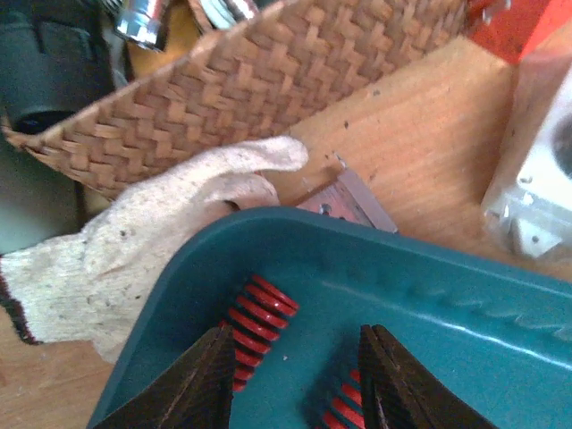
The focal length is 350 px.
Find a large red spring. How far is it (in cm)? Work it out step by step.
Location: (261, 312)
Opposite edges: (227, 319), (270, 349)
Size in the image = sqrt((270 - 227)^2 + (349 - 319)^2) = 52 px
Actual size ≈ 2.6 cm
Depth = focal length * actual size / size in the image = 350 * 2.6 / 52 = 17.5 cm
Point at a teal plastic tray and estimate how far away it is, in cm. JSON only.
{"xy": [487, 325], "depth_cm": 16.7}
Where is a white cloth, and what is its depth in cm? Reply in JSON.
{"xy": [80, 286], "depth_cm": 20.1}
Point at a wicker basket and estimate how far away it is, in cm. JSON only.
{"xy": [255, 78], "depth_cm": 18.0}
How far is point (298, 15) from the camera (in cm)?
16.3
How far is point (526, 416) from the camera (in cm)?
15.6
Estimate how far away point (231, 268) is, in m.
0.169
